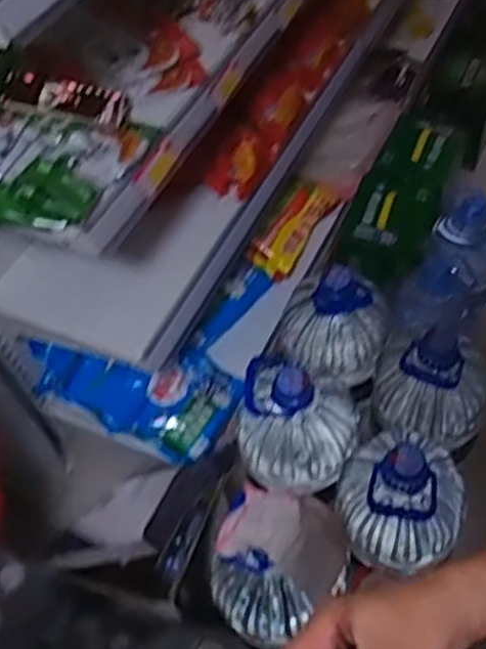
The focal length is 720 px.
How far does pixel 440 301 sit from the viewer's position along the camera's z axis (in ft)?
5.051

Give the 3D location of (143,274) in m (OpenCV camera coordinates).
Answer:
(-0.177, -0.094, 1.367)

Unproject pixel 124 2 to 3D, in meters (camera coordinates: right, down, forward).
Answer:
(-0.186, -0.512, 1.152)

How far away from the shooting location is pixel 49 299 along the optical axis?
1.278 m

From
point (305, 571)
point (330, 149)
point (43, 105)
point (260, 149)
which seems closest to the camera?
point (43, 105)

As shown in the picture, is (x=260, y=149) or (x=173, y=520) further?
(x=260, y=149)

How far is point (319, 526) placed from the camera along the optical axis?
3.735 ft

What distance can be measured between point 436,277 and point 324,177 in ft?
1.302

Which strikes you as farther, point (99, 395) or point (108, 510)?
point (99, 395)

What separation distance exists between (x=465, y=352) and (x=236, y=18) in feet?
2.345

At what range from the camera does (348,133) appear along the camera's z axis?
1813 mm

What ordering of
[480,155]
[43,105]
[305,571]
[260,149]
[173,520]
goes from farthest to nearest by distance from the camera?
[480,155], [260,149], [173,520], [305,571], [43,105]

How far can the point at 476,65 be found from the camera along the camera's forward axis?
2.087m

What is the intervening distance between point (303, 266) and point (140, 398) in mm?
476

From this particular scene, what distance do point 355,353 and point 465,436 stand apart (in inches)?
10.51

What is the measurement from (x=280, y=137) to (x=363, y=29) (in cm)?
53.2

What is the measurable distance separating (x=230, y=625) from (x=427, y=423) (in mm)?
476

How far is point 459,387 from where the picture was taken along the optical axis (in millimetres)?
1210

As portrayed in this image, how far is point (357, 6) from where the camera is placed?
1702mm

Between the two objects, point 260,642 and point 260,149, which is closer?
point 260,642

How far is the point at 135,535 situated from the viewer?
1272mm

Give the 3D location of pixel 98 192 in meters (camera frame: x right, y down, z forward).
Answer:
(-0.176, -0.165, 0.925)

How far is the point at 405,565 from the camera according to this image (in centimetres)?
118.9
